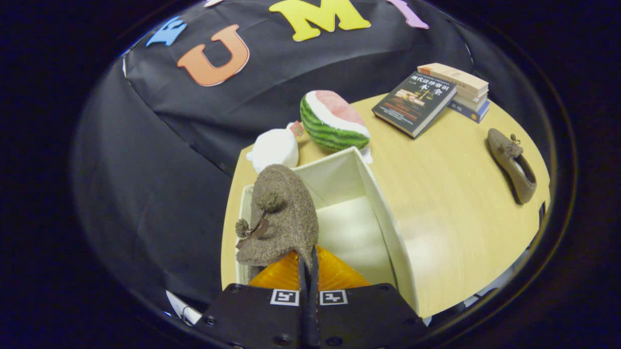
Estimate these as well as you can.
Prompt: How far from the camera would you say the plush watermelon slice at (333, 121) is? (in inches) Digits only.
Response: 14

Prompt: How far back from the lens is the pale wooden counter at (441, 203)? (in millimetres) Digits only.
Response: 240

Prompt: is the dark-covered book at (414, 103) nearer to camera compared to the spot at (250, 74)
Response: Yes

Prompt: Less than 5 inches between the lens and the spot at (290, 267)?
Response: Yes

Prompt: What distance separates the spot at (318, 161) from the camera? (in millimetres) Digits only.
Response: 224

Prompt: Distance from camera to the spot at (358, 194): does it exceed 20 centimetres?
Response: Yes

